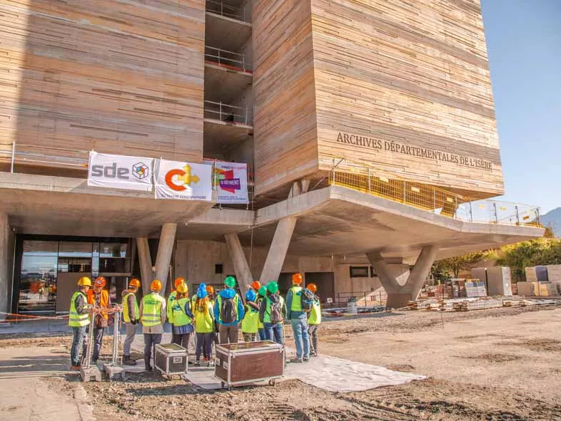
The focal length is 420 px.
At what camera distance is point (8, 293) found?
20.3 metres

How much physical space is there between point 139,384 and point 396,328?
10.9m

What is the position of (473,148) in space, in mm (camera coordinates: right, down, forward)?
(10946, -3523, 24391)

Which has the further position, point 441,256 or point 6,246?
point 441,256

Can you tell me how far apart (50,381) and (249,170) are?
675 inches

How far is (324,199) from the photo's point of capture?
16670 mm

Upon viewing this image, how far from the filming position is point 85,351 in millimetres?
10095

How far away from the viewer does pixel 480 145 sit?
24812 mm

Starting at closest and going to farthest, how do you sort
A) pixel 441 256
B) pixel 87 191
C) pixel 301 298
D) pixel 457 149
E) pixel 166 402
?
1. pixel 166 402
2. pixel 301 298
3. pixel 87 191
4. pixel 457 149
5. pixel 441 256

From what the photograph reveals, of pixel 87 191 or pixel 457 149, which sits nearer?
pixel 87 191

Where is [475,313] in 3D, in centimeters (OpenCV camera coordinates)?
(986, 519, 2172)

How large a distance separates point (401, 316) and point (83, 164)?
625 inches

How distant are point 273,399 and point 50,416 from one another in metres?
3.06

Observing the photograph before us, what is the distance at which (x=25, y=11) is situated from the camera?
636 inches

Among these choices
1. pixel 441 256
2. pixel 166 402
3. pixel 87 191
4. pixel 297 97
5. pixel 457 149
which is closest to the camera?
pixel 166 402

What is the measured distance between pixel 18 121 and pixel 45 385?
1180 cm

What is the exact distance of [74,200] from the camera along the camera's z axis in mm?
15913

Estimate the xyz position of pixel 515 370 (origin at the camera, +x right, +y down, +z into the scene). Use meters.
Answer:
(4.57, 3.12, 8.38)

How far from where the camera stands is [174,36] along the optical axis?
19157 mm

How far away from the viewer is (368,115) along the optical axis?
20.2 metres

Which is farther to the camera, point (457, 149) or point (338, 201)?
point (457, 149)

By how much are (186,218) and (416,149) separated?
39.3 ft

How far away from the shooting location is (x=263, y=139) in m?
22.5
